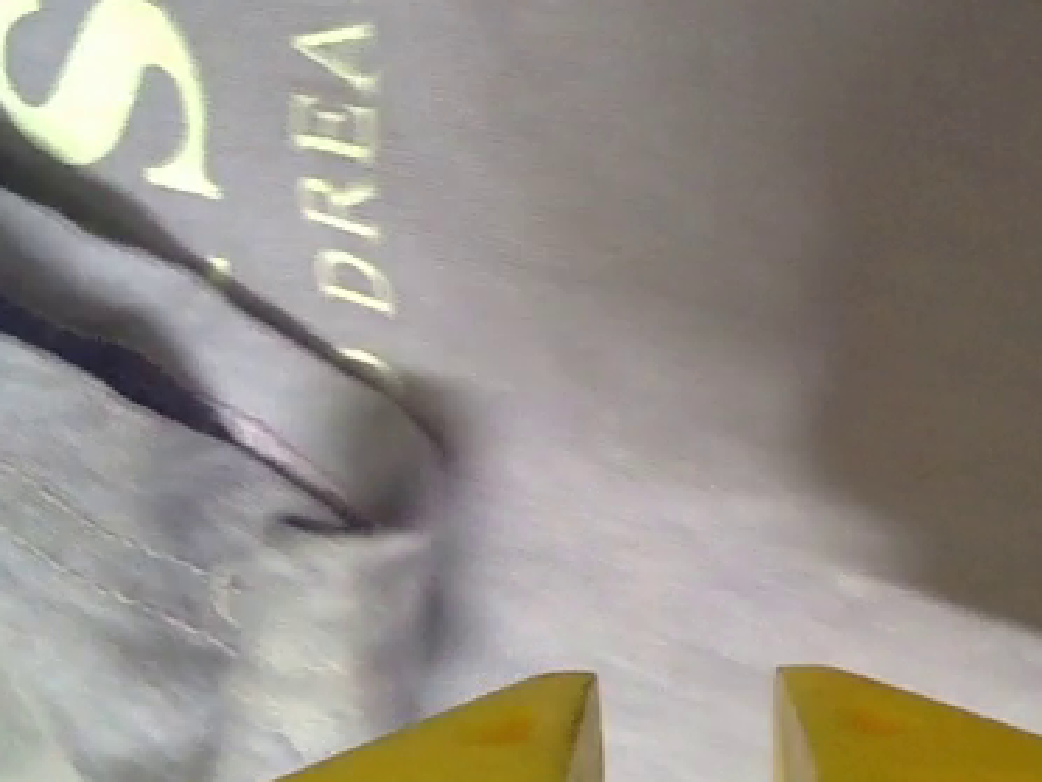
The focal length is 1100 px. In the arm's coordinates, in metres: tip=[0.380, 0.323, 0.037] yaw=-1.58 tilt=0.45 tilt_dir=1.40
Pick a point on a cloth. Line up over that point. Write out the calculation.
Cloth: at (911, 119)
Going straight down, the gripper lands at: (772, 588)
Error right in the picture ≈ 0.012 m
Error up in the picture ≈ 0.049 m
Picture right, in the arm's axes = (cos(yaw), sin(yaw)) = (cos(-1.58), sin(-1.58)) = (-0.009, -1.000)
Picture up, in the arm's axes = (-sin(yaw), cos(yaw)) = (1.000, -0.009)
Move = error right × picture right + error up × picture up = 0.012 × (-0.009, -1.000) + 0.049 × (1.000, -0.009) = (0.049, -0.012) m
Goal = tip + move = (0.380, 0.323) + (0.049, -0.012) = (0.429, 0.311) m
Length of the move = √(0.049² + (-0.012)²) = 0.050 m
Lined up before moving (within 0.02 m)? 0.050 ≥ 0.02, so no
